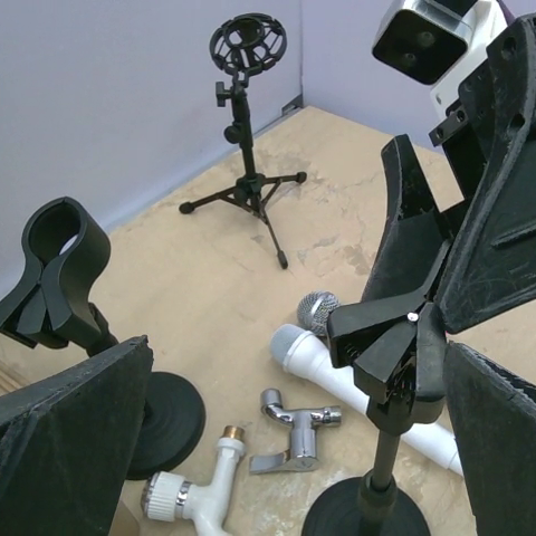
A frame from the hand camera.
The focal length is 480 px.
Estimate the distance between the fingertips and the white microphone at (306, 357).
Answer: approximately 13.4 inches
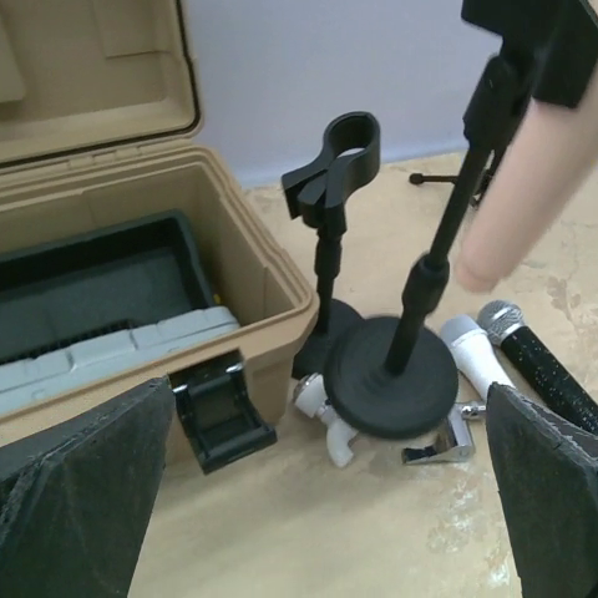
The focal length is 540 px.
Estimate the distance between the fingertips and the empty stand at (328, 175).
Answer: approximately 11.0 inches
